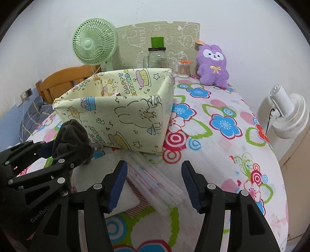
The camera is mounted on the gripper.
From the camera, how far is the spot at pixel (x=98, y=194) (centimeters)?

6.6

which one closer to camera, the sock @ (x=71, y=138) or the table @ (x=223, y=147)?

sock

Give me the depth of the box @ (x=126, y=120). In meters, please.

0.144

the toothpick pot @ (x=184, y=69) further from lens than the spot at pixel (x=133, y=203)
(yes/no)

Yes.

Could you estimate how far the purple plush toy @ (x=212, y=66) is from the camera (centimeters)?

37.1

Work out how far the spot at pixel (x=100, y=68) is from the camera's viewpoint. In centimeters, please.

59.9

